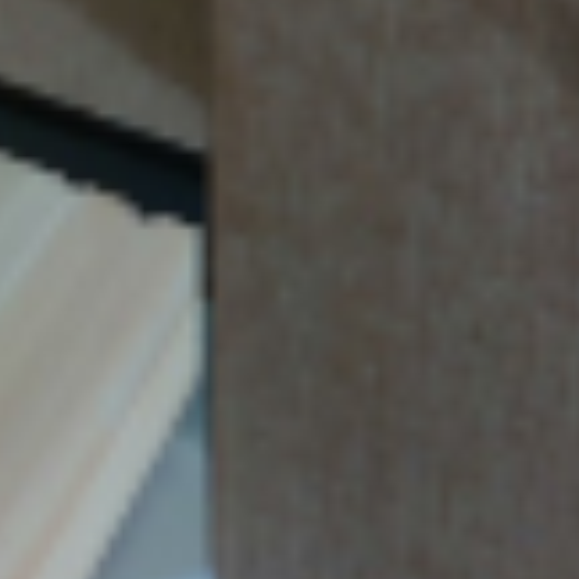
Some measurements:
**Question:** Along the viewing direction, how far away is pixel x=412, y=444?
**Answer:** 26.4 cm

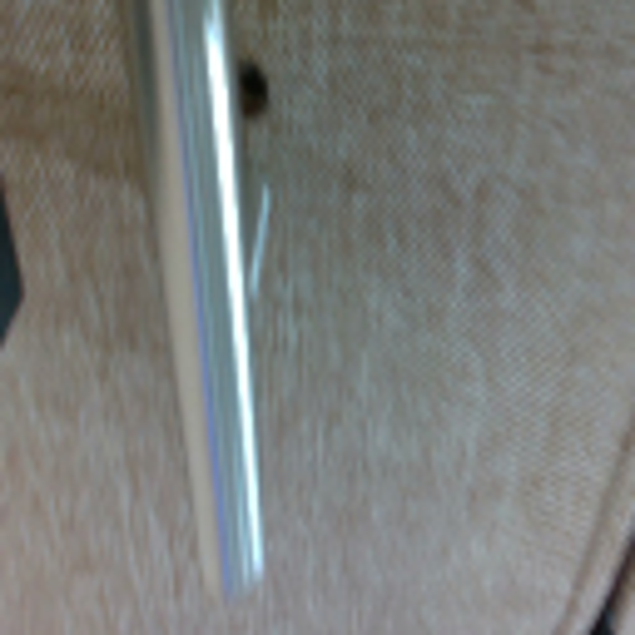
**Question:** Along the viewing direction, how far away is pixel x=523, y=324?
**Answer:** 13.2 cm

